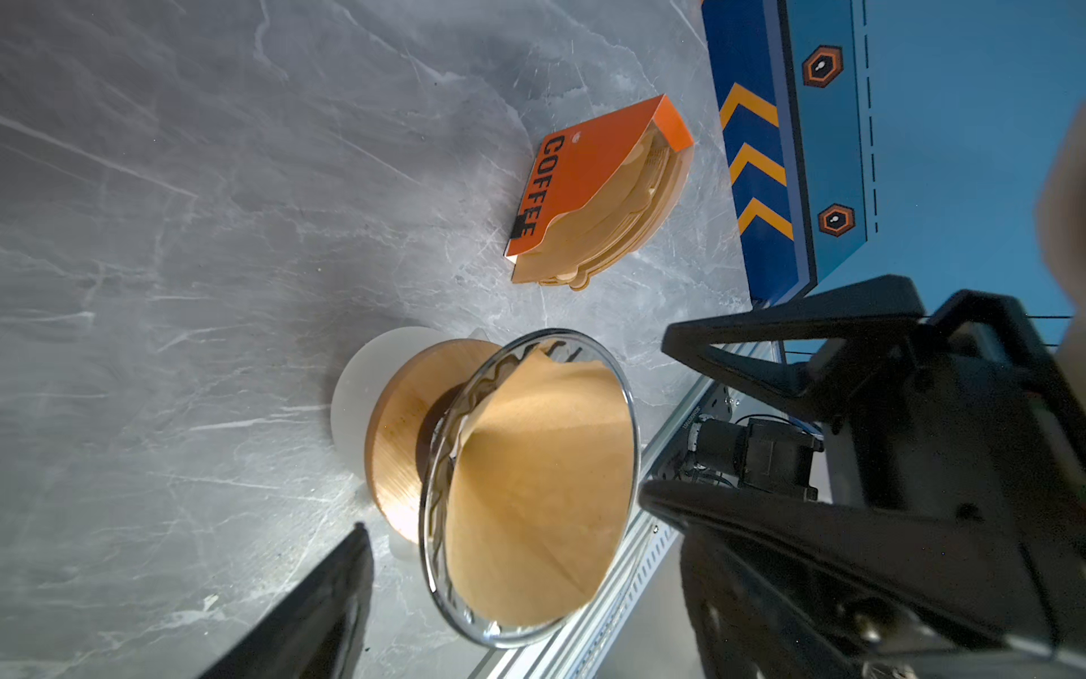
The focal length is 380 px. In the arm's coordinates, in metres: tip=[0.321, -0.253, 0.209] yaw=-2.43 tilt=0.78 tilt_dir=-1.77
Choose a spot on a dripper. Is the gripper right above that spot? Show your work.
Dripper: at (448, 422)
Spot straight below the gripper: (390, 449)
Gap right in the image ≈ -0.004 m
Gap up in the image ≈ 0.025 m
Image right, in the arm's axes = (cos(yaw), sin(yaw)) = (cos(-2.43), sin(-2.43)) = (-0.757, -0.653)
Image up, in the arm's axes = (-sin(yaw), cos(yaw)) = (0.653, -0.757)
Move = gap right × image right + gap up × image up = -0.004 × (-0.757, -0.653) + 0.025 × (0.653, -0.757) = (0.019, -0.016) m
New position = tip + move = (0.321, -0.253) + (0.019, -0.016) = (0.340, -0.269) m
Length of the move = √(0.019² + (-0.016)²) = 0.025 m
Lined up (within 0.02 m)? 0.025 ≥ 0.02, so no
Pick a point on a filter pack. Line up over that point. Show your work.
Filter pack: at (586, 193)
Spot straight below the gripper: (390, 449)
Gap right in the image ≈ 0.145 m
Gap up in the image ≈ 0.139 m
Image right, in the arm's axes = (cos(yaw), sin(yaw)) = (cos(-2.43), sin(-2.43)) = (-0.757, -0.653)
Image up, in the arm's axes = (-sin(yaw), cos(yaw)) = (0.653, -0.757)
Move = gap right × image right + gap up × image up = 0.145 × (-0.757, -0.653) + 0.139 × (0.653, -0.757) = (-0.019, -0.200) m
New position = tip + move = (0.321, -0.253) + (-0.019, -0.200) = (0.302, -0.453) m
Length of the move = √((-0.019)² + (-0.200)²) = 0.201 m
Lined up before the move (within 0.02 m)? 0.201 ≥ 0.02, so no
